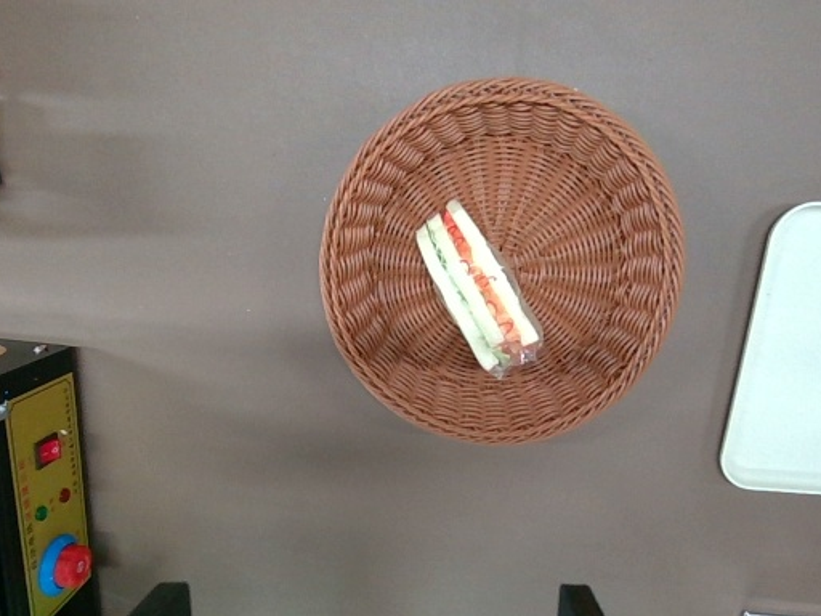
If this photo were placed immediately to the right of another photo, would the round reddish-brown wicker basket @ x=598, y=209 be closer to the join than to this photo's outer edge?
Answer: no
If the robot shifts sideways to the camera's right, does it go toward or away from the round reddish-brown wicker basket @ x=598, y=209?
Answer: toward
